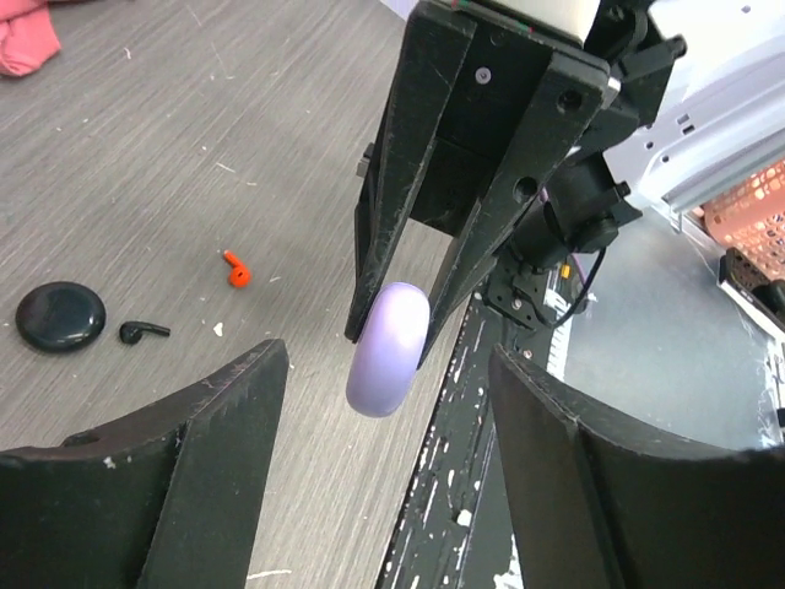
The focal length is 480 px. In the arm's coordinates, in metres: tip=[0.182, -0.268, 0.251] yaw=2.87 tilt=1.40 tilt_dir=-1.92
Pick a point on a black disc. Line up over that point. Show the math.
Black disc: pixel (60, 315)
Going straight down, the gripper lands at: (379, 355)
Offset right in the image ≈ -0.131 m
Offset up in the image ≈ 0.077 m
Image right, in the arm's axes = (cos(yaw), sin(yaw)) = (cos(2.87), sin(2.87)) = (-0.963, 0.268)
Image up, in the arm's axes = (-sin(yaw), cos(yaw)) = (-0.268, -0.963)
Move = offset right · image right + offset up · image up = -0.131 · (-0.963, 0.268) + 0.077 · (-0.268, -0.963) = (0.106, -0.109) m
New position = tip + move = (0.182, -0.268) + (0.106, -0.109) = (0.288, -0.377) m
Distance to move = √(0.106² + (-0.109)²) = 0.152 m
Lined up before moving (within 0.02 m)? 0.152 ≥ 0.02, so no
